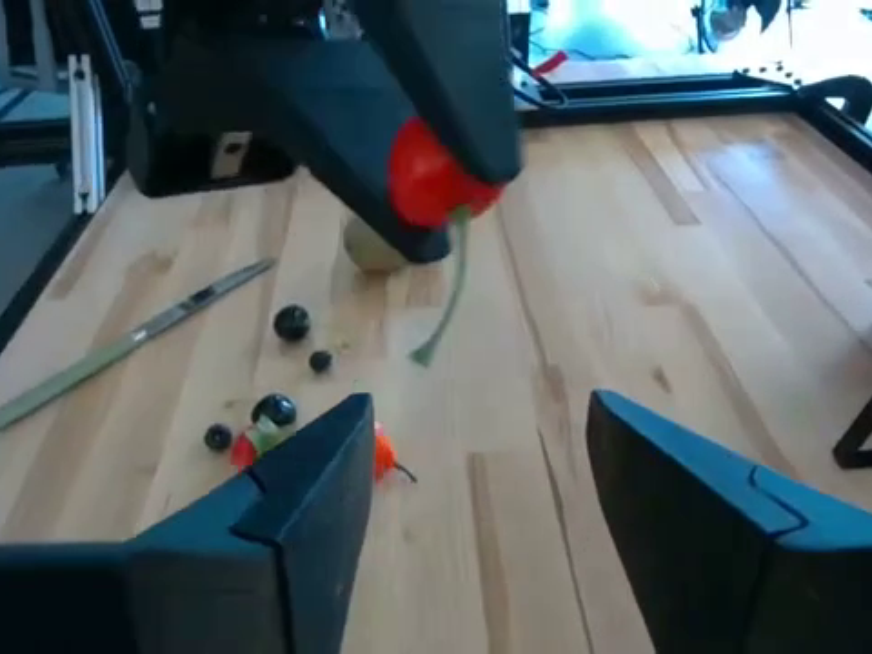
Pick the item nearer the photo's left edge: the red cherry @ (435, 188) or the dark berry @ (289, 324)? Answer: the dark berry
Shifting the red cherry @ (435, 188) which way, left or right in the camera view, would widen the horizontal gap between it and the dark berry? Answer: right
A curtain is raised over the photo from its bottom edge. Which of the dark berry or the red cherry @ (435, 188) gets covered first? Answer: the dark berry
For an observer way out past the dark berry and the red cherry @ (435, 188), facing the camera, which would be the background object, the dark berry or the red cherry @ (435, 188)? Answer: the red cherry
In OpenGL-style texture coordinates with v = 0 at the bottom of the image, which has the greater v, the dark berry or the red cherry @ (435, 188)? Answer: the red cherry
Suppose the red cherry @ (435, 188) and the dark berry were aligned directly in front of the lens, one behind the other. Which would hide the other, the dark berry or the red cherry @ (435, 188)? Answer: the red cherry
